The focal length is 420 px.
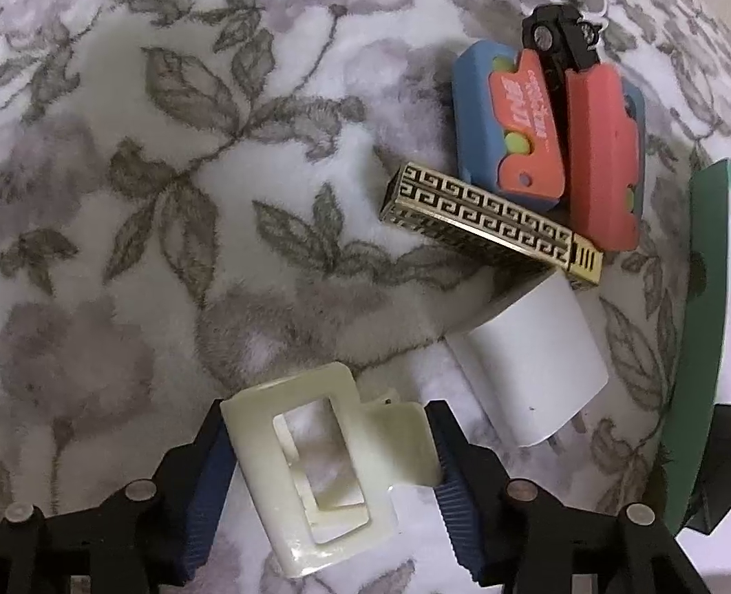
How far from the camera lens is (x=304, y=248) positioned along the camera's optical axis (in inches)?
5.32

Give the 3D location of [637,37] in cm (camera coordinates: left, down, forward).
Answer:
(-18.7, -17.1, 19.9)

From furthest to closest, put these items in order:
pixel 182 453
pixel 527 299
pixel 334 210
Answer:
pixel 334 210 > pixel 527 299 > pixel 182 453

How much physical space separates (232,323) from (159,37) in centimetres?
12.6

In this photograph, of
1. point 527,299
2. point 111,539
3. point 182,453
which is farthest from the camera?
point 527,299

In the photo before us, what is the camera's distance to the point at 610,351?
154mm

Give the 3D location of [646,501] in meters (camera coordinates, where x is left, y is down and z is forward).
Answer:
(-0.130, 0.090, 0.144)

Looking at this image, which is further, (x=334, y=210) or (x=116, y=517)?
(x=334, y=210)

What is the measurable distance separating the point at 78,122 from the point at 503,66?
0.17 m

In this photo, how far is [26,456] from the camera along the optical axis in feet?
0.34

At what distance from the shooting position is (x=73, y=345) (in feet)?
0.38

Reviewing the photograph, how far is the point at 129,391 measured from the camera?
0.381ft

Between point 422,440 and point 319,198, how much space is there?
8.4cm

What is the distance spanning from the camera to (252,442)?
0.10 meters

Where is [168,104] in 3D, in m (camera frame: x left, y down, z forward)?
(0.072, -0.072, 0.133)

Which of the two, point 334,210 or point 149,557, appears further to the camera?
point 334,210

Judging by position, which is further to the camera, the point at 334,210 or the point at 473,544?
the point at 334,210

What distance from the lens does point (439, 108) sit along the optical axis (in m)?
0.15

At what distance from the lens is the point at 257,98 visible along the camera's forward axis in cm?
14.0

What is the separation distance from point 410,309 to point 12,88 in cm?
19.5

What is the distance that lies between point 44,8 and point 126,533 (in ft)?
0.77

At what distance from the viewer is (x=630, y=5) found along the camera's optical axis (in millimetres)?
206

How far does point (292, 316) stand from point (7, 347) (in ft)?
0.34
